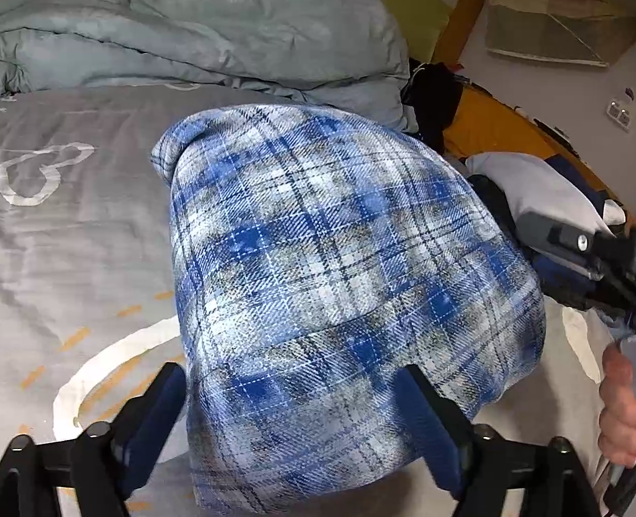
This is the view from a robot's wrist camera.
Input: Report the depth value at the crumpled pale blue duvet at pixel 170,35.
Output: 38.4 centimetres
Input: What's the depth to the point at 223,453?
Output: 7.6 centimetres
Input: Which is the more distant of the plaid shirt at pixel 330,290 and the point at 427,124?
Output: the point at 427,124
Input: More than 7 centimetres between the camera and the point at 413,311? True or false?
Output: true
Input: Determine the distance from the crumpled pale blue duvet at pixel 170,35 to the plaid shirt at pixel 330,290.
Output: 55.2 centimetres
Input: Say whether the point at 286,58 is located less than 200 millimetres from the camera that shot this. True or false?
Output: false
